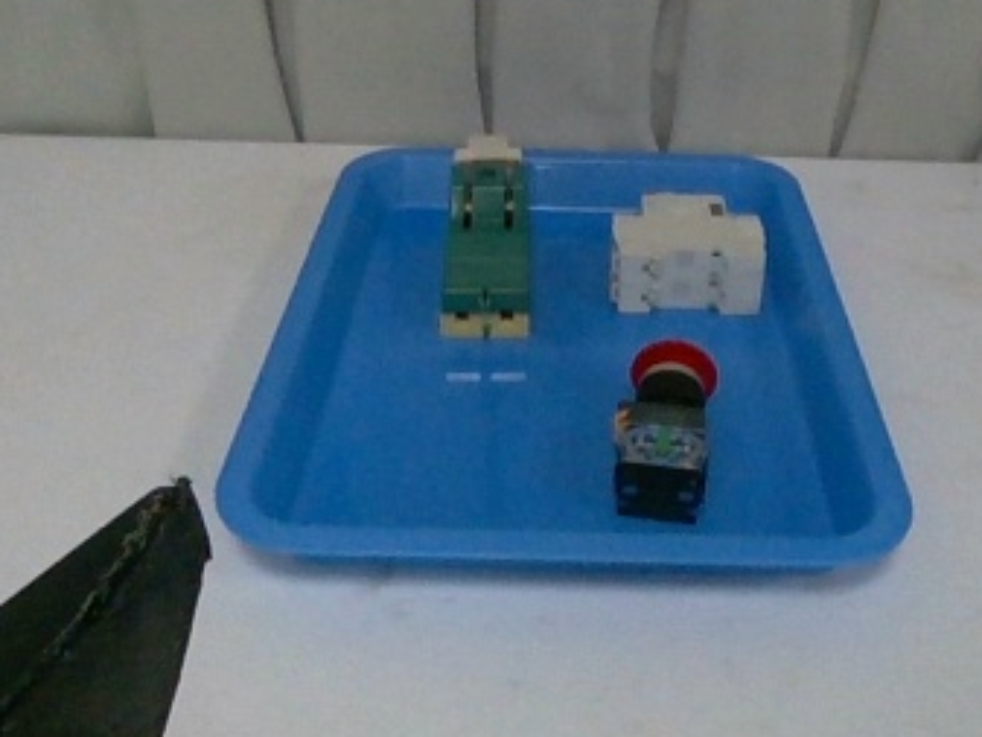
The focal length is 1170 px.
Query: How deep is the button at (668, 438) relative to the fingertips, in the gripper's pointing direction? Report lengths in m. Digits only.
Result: 0.288
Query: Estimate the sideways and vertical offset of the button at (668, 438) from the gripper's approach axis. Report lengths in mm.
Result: right by 38, down by 227
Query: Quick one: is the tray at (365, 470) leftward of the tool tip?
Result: yes
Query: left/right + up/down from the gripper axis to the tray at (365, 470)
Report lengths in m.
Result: left by 0.088, down by 0.260
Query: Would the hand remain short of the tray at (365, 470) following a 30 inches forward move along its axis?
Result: no
